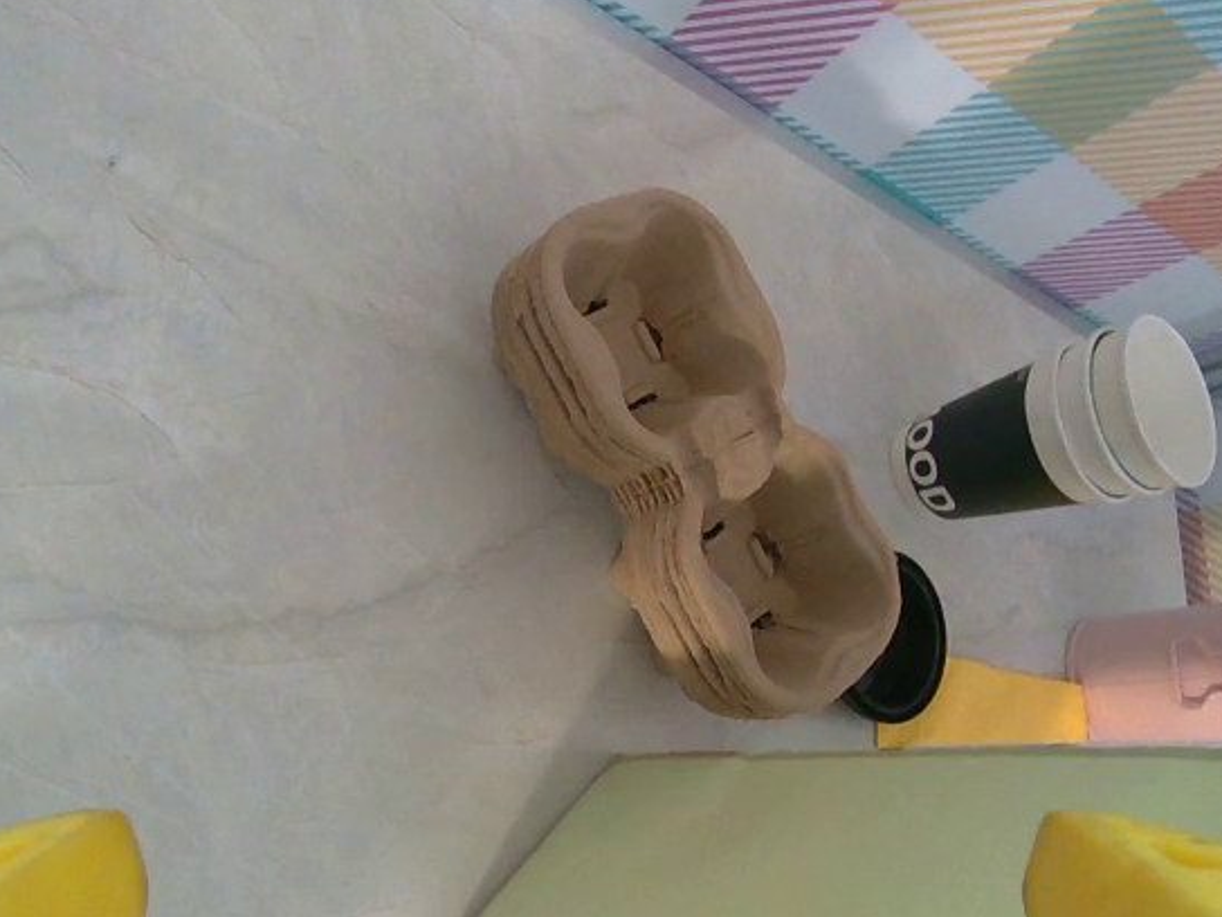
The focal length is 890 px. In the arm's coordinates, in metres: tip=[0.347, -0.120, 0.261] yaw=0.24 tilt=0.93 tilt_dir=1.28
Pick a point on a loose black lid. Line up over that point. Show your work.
Loose black lid: pixel (913, 661)
Going straight down, the gripper lands at: (160, 823)
Gap right in the image: about 0.358 m
Gap up in the image: about 0.078 m
Image right, in the arm's axes = (cos(yaw), sin(yaw)) = (cos(0.24), sin(0.24)) = (0.971, 0.238)
Image up, in the arm's axes = (-sin(yaw), cos(yaw)) = (-0.238, 0.971)
Move = gap right * image right + gap up * image up = 0.358 * (0.971, 0.238) + 0.078 * (-0.238, 0.971) = (0.329, 0.161) m
Target = tip + move = (0.347, -0.120) + (0.329, 0.161) = (0.676, 0.041) m
Length of the move = sqrt(0.329^2 + 0.161^2) = 0.366 m
Lined up before moving (within 0.02 m)? 0.366 >= 0.02, so no
